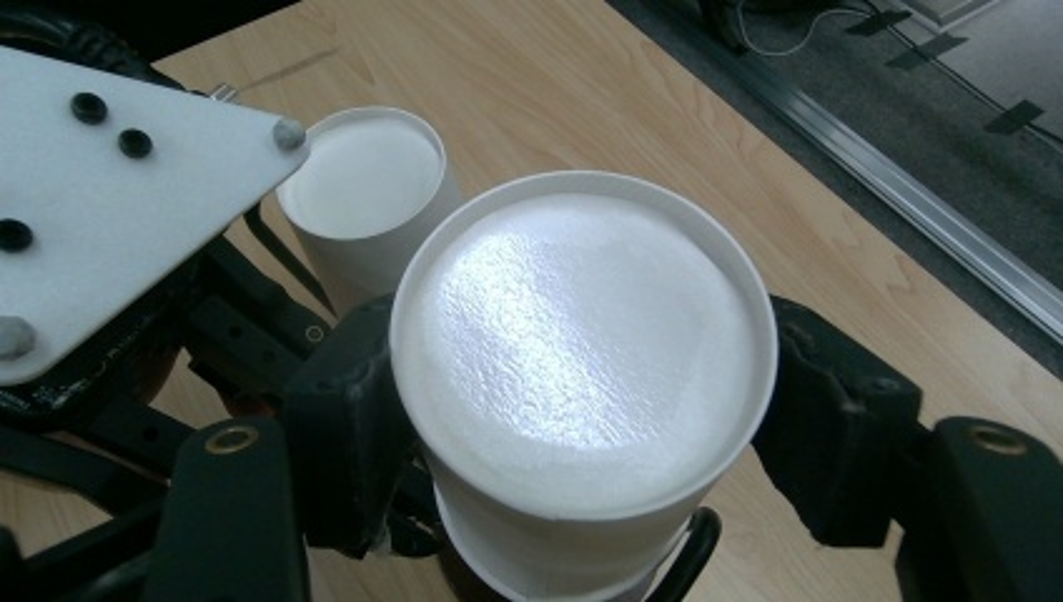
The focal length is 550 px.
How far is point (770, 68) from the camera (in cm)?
122.3
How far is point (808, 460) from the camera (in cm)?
7.6
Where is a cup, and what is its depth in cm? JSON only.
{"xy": [369, 194], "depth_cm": 17.0}
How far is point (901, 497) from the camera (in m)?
0.068
